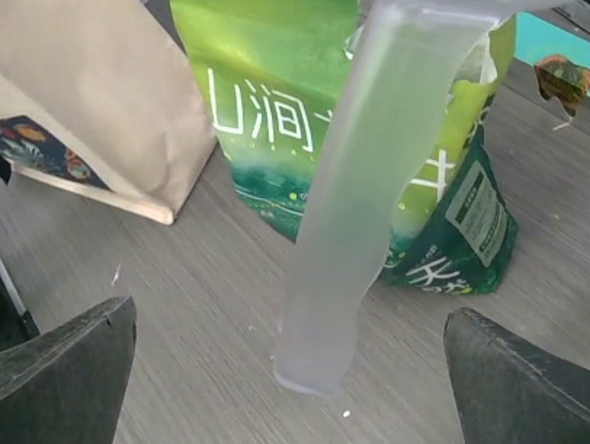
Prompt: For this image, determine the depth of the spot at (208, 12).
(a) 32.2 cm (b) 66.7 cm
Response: (a)

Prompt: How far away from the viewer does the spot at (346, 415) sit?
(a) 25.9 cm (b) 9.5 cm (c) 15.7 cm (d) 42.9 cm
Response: (d)

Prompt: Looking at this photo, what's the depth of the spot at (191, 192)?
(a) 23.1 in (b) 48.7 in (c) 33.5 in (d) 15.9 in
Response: (a)

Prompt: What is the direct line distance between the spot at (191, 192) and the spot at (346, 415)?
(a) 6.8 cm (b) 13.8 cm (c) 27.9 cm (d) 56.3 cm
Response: (c)

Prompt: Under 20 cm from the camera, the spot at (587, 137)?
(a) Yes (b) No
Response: (b)

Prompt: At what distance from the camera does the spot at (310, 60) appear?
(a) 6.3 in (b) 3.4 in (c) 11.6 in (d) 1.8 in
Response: (c)

